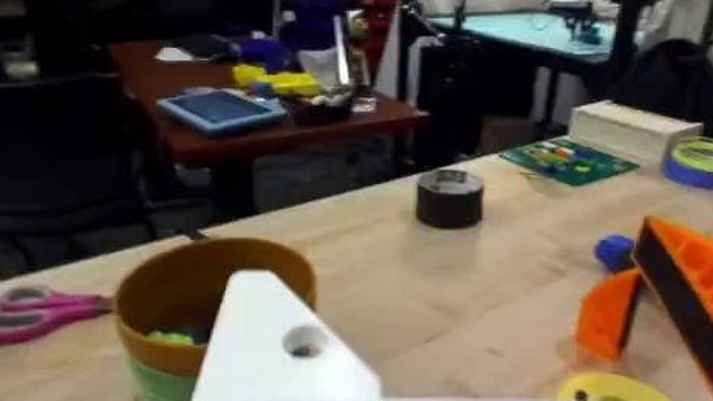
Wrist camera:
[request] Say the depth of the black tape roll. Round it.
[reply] Roughly 71 cm
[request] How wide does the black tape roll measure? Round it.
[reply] Roughly 8 cm
